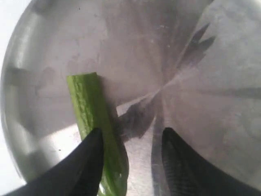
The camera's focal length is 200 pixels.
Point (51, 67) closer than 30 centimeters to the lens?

Yes.

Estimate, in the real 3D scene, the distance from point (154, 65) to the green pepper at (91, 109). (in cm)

6.3

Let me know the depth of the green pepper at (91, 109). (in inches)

5.8

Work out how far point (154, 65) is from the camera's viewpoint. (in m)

0.167

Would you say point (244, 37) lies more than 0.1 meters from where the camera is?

Yes.

